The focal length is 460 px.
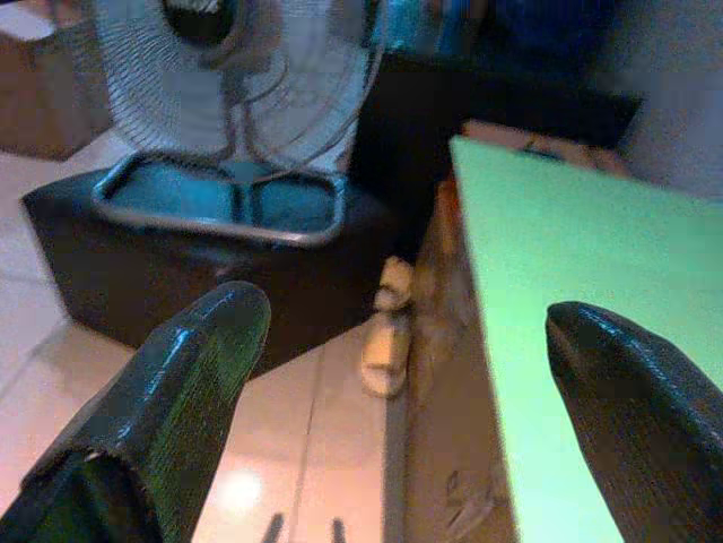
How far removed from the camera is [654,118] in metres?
0.845

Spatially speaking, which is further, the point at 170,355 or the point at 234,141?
the point at 234,141

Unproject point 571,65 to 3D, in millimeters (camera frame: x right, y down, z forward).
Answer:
(417, -426, 944)

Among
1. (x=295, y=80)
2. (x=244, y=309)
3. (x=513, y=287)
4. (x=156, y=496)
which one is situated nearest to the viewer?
(x=156, y=496)

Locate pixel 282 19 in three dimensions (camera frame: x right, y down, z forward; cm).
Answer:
(-11.0, -32.6, 59.1)

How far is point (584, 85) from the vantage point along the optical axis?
87.3 cm

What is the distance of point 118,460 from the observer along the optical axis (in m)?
0.056

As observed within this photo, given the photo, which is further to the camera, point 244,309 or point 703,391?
point 244,309

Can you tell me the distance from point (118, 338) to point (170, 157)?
0.369 m

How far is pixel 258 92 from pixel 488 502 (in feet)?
1.918

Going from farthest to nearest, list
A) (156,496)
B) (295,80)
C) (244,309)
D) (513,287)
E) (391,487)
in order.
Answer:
(391,487), (295,80), (513,287), (244,309), (156,496)

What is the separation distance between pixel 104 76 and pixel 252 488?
2.119 ft

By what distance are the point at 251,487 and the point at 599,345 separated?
777 millimetres

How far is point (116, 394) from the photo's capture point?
63 mm

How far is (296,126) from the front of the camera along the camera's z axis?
67.1 centimetres

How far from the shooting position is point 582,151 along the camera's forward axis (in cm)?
88.2

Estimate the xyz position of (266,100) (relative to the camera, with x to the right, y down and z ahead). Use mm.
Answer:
(-147, -249, 664)

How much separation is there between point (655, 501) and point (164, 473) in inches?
2.74

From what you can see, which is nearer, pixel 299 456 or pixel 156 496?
pixel 156 496

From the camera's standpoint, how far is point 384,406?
886 mm

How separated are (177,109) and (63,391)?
53.1 cm

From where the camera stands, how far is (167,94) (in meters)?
0.628

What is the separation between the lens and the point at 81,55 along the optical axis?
602mm
